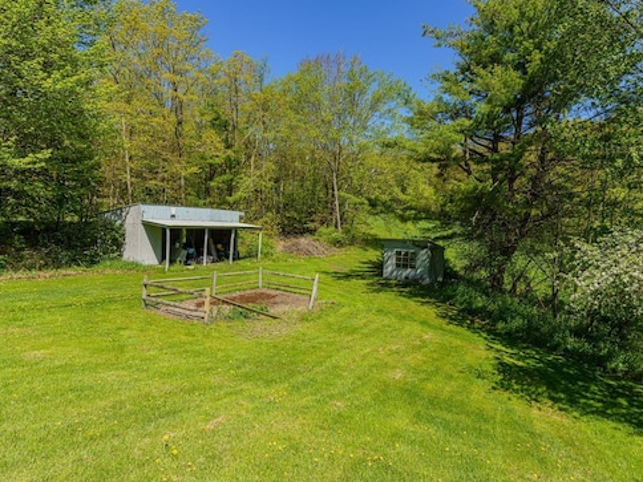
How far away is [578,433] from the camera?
5632 millimetres

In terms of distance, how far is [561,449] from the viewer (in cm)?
511

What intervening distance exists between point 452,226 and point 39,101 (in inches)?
685

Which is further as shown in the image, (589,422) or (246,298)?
(246,298)

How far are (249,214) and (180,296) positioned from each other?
56.7 ft

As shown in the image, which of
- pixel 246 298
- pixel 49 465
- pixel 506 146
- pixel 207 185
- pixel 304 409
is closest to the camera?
pixel 49 465

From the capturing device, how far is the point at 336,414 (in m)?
5.70

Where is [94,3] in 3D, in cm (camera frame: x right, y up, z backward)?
(-1093, 1157, -1826)

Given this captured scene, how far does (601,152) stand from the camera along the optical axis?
947 cm

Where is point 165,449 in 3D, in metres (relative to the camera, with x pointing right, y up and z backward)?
(-1.87, -2.53, -4.54)

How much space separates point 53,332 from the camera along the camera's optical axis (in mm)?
8360

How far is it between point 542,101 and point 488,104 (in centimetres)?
228

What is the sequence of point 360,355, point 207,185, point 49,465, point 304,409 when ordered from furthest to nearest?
point 207,185 → point 360,355 → point 304,409 → point 49,465

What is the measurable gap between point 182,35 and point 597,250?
24527mm

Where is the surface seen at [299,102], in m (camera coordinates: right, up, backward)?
(-1.65, 11.04, -28.85)

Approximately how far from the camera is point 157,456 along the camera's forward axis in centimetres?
441

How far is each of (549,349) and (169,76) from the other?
23.7 meters

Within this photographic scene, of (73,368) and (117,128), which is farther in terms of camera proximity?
(117,128)

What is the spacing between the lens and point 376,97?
92.2 feet

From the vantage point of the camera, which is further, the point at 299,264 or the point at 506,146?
the point at 299,264

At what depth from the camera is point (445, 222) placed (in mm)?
15270

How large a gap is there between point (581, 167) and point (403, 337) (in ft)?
26.9

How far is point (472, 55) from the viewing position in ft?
47.1
